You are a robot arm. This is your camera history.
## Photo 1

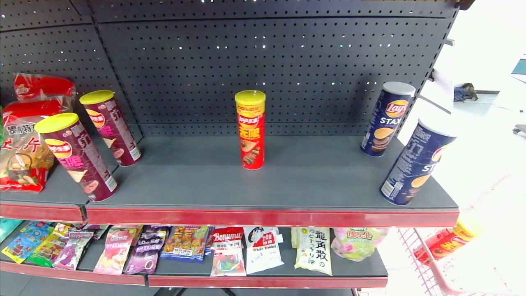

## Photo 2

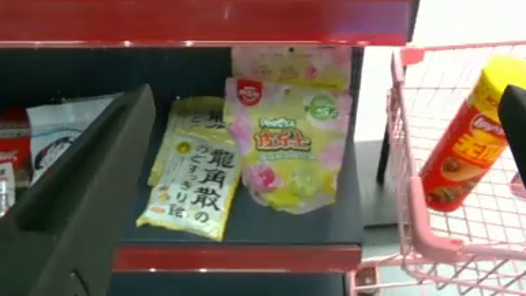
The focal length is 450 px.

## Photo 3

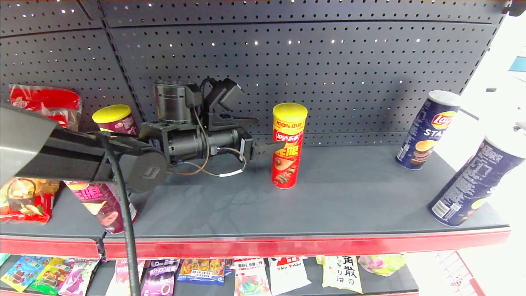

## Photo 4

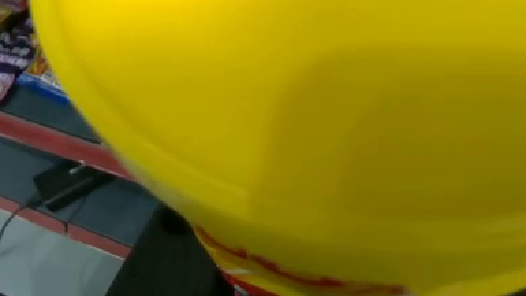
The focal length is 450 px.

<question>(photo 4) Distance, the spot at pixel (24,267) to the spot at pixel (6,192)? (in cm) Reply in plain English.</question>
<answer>The distance is about 19.8 cm.</answer>
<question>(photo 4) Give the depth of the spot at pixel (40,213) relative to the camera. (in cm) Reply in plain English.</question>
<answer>About 113.5 cm from the camera.</answer>
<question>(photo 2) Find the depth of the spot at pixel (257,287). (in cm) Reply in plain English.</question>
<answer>The camera is 102.9 cm from the spot at pixel (257,287).</answer>
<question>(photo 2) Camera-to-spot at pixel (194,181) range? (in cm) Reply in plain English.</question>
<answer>70.8 cm.</answer>
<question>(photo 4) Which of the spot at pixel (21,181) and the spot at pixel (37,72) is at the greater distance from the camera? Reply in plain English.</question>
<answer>That would be the spot at pixel (21,181).</answer>
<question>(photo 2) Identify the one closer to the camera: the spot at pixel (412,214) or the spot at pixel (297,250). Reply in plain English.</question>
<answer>Should be the spot at pixel (412,214).</answer>
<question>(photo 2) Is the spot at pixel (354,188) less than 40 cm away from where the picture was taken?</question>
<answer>No</answer>
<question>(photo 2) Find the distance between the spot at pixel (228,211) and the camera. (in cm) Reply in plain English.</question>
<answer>It's about 69.9 cm away.</answer>
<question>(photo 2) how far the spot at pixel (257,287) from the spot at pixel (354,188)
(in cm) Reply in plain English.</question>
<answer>That's roughly 42.9 cm.</answer>
